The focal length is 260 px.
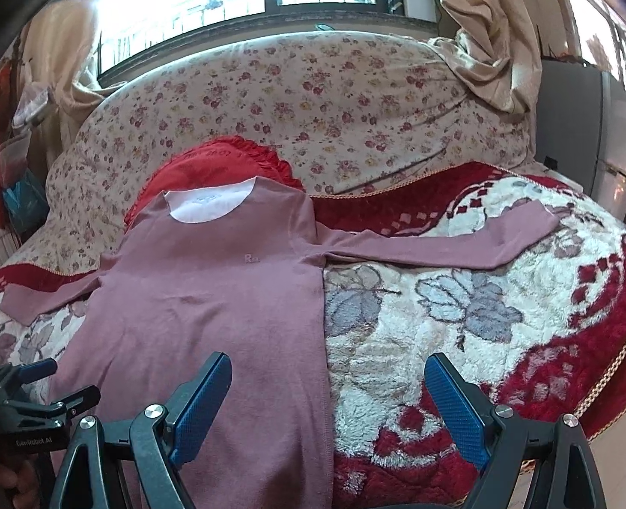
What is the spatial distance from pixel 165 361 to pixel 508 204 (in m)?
0.556

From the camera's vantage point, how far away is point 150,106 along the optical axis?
0.564 metres

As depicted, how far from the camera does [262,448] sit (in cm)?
15.1

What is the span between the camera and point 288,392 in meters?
0.192

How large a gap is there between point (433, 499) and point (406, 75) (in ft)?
2.579

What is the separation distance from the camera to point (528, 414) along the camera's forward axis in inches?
5.30

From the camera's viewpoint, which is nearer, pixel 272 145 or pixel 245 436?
pixel 245 436

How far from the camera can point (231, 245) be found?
1.313 ft

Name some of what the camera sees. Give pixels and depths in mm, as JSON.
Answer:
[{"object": "red frilled cushion", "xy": [220, 160], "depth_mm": 486}, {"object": "blanket", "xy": [450, 322], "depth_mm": 243}]

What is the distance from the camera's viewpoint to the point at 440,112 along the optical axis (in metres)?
0.570

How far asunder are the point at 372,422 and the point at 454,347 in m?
0.111

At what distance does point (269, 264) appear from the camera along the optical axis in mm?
379

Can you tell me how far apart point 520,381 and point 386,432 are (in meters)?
0.135

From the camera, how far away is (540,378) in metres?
0.156

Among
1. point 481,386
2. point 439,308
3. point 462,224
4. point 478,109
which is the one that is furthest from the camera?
point 478,109

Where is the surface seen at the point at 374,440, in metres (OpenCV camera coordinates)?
(0.045, 0.136, 0.156)

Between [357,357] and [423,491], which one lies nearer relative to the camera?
[423,491]

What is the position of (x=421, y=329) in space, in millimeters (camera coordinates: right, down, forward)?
(109, 74, 243)
